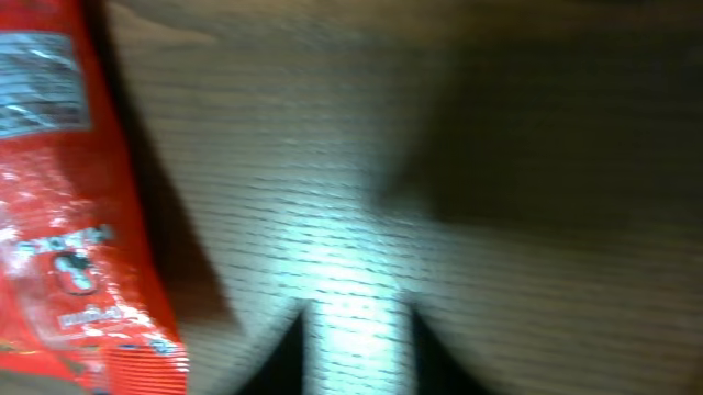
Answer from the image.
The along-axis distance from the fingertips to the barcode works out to 1.7 in.
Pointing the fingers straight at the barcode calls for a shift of 3.9 in left and 2.1 in up.
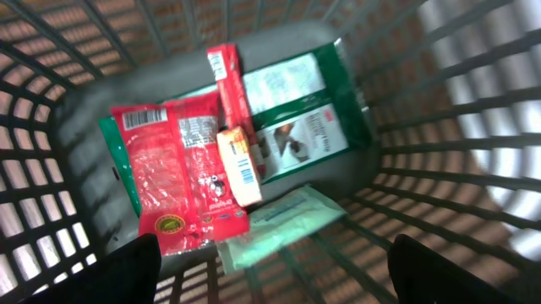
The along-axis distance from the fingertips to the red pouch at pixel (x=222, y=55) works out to 10.4 in.
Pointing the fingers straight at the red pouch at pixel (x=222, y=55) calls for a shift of 2.3 in left and 1.3 in up.
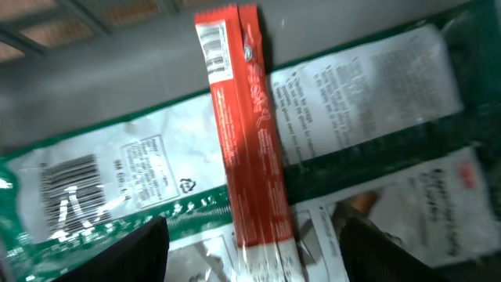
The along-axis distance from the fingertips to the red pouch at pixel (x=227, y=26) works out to 2.8 in.
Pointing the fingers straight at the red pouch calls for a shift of 0.5 in left and 2.7 in up.
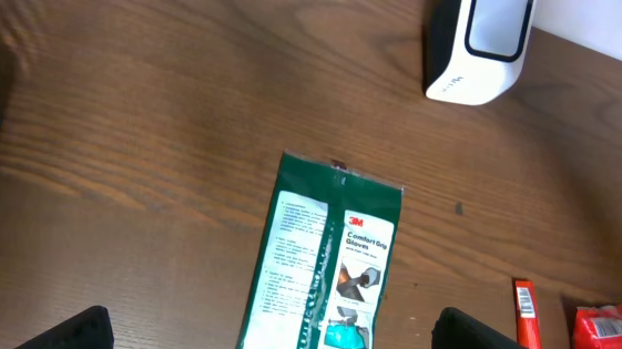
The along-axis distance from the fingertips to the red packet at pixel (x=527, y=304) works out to 9.6 in.
